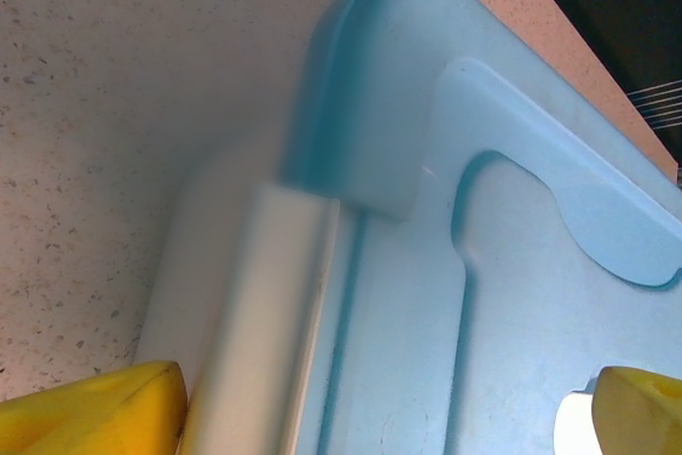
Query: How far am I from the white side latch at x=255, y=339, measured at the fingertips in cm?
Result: 3 centimeters.
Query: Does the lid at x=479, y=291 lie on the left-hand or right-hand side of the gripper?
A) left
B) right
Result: B
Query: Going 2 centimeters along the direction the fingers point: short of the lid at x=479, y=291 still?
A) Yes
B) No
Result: A
